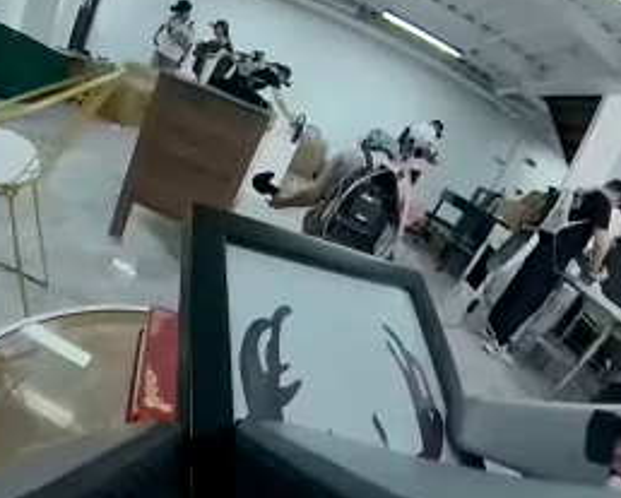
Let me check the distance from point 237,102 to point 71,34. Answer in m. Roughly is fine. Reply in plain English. Roughly 4.2m.
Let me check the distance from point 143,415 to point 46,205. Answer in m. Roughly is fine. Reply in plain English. Roughly 1.5m.
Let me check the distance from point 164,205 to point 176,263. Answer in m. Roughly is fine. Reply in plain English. Roughly 0.3m.
